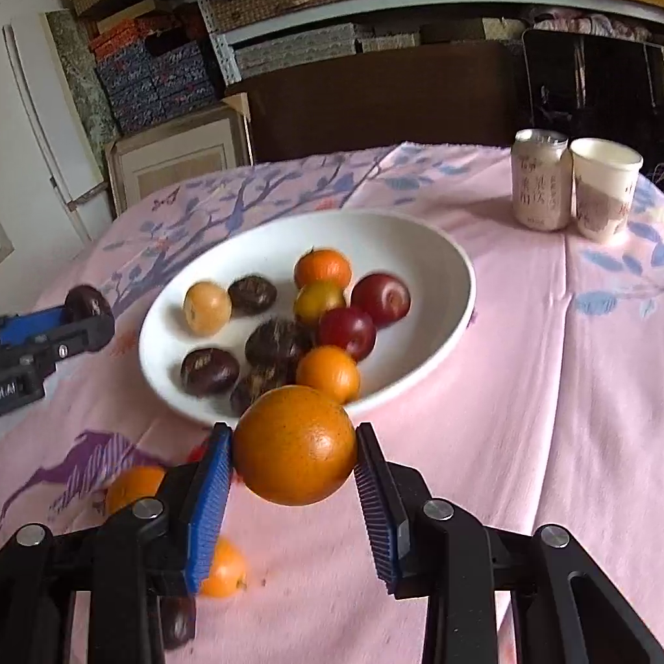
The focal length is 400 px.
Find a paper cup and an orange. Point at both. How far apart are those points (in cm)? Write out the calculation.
Paper cup: at (604, 190), depth ~ 25.4 cm
Orange: at (296, 454), depth ~ 10.2 cm
Offset in the image plane ~ 31.1 cm
Depth offset = 25.4 - 10.2 = 15.2 cm
Distance = sqrt(offset in the image plane**2 + depth offset**2) = sqrt(31.1**2 + 15.2**2) = 34.6 cm
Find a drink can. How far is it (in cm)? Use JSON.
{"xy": [542, 180], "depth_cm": 29.7}
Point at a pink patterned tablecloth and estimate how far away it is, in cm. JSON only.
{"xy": [585, 411], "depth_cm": 18.6}
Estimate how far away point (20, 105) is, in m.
1.025
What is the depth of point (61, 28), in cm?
103.6
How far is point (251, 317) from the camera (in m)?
0.330
